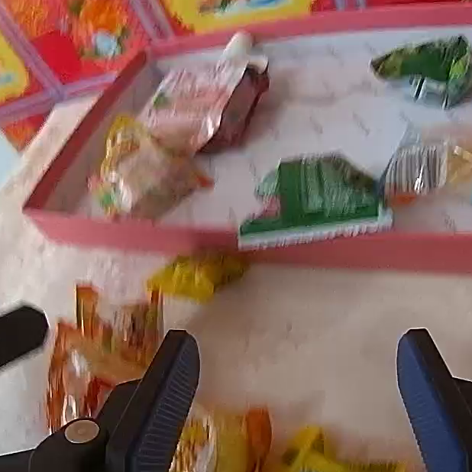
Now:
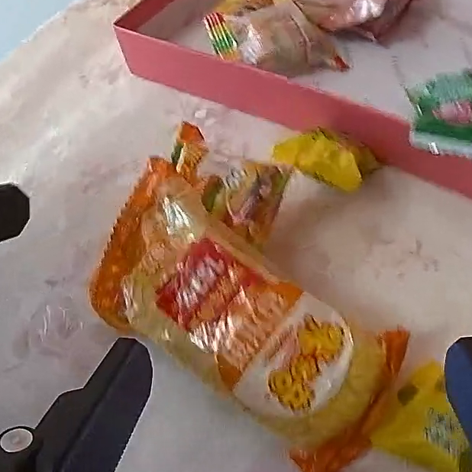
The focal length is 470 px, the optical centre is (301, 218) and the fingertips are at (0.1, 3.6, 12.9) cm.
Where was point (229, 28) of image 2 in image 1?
[107, 185]
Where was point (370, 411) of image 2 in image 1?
out of view
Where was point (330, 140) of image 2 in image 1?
[185, 265]
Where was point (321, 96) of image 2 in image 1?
[174, 229]
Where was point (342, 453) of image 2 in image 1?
out of view
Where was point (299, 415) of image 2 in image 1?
out of view
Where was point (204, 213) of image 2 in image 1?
[100, 354]
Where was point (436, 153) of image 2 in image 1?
[264, 249]
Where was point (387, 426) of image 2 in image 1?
out of view
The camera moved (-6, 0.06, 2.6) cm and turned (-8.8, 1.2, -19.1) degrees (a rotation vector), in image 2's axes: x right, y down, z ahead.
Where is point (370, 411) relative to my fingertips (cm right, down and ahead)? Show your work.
Same point in image 1: out of view, so can't triangulate
Depth ~ 11.8 cm
Right of the camera ~ 1.9 cm
Down from the camera ~ 5.2 cm
From the fingertips = (right, down, depth) - fingertips = (1.9, 5.2, 11.8) - (0.1, 3.6, 12.9) = (1.8, 1.6, -1.1) cm
Is that point where the fingertips would close? maybe
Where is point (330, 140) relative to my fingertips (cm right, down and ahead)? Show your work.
Same point in image 1: (185, 265)
Lens distortion: small
With the camera's turn undone = (185, 265) rotated by (8.8, -1.2, 19.1) degrees = (177, 151)
Parallax in x = 177 - 330 = -153 px
Pixels from centre = 177 - 301 = -124 px
Depth = (focal length * move right - pixels from centre * move ahead) / parallax = (470 * (-6) - (-124) * 2.6) / (-153) = (-2820 - (-322.4)) / (-153) = -2497.6 / (-153) = 16.3 cm
Right of the camera = (x - centre x) * depth / focal length = (330 - 301) * 16.3 / 470 = 1.0 cm
Down from the camera = (y - centre y) * depth / focal length = (140 - 218) * 16.3 / 470 = -2.7 cm
From the fingertips = (right, down, depth) - fingertips = (1.0, -2.7, 16.3) - (0.1, 3.6, 12.9) = (0.9, -6.3, 3.4) cm
Is that point where the fingertips would close? no
